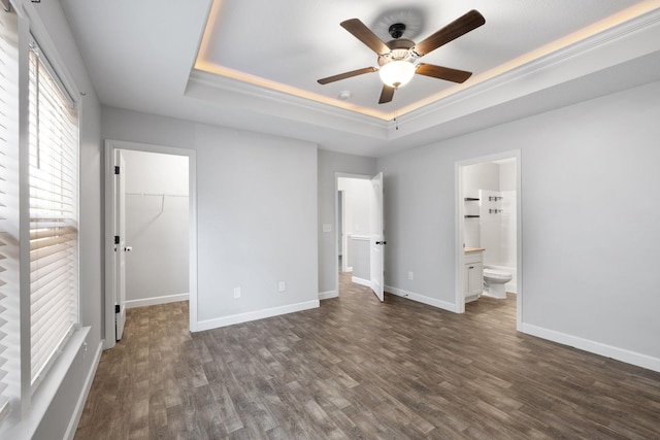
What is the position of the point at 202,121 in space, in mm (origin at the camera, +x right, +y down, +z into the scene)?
(-1470, -1143, 3416)

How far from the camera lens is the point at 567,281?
3.04 m

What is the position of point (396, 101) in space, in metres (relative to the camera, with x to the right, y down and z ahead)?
(0.81, -1.45, 3.61)

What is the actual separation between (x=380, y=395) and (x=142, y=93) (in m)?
3.28

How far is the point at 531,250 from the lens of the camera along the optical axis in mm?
3312

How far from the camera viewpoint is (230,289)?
3637 mm

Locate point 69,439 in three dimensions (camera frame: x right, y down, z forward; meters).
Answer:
(-1.47, 1.24, 1.67)

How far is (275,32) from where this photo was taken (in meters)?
2.27

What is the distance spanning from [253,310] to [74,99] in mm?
2783

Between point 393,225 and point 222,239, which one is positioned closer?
point 222,239

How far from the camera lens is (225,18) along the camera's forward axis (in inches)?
82.8

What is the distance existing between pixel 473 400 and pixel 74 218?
304 centimetres

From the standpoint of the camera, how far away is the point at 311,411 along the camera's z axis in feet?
6.53

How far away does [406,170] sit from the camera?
4.82 meters

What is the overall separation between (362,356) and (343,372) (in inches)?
14.2

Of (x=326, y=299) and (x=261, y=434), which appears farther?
(x=326, y=299)

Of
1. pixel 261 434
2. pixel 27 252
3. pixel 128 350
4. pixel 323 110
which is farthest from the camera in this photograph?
pixel 323 110

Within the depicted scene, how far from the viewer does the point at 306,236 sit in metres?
4.27

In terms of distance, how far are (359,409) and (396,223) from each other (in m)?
3.41

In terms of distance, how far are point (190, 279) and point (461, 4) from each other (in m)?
3.58

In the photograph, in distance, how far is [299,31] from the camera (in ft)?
7.39

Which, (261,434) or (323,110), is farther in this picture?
(323,110)

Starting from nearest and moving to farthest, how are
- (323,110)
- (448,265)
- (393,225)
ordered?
1. (323,110)
2. (448,265)
3. (393,225)
